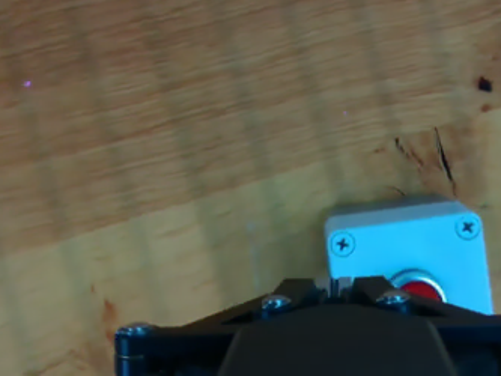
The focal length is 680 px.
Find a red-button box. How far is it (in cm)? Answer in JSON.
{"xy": [402, 259], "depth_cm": 32.1}
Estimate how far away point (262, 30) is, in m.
0.401
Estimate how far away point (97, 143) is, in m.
0.396
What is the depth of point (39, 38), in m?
0.394
